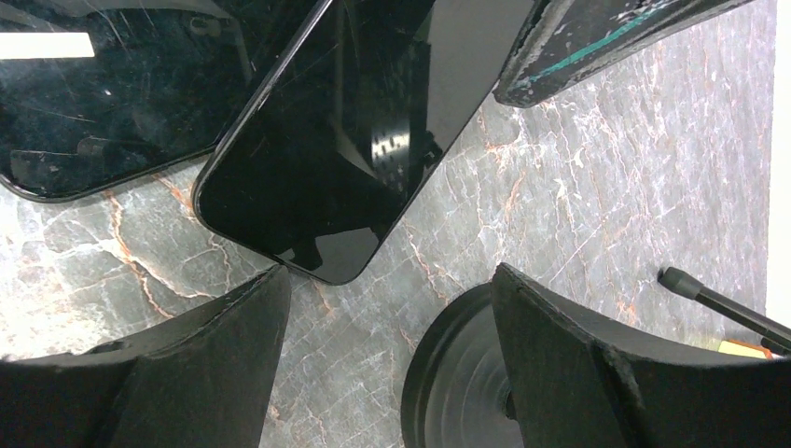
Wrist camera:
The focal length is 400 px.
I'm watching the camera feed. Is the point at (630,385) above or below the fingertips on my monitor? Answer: Below.
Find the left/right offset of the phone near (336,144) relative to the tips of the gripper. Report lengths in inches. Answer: 0.7 inches to the left.
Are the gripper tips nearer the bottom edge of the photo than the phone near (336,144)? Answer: Yes.
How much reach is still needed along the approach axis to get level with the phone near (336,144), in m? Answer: 0.027 meters.
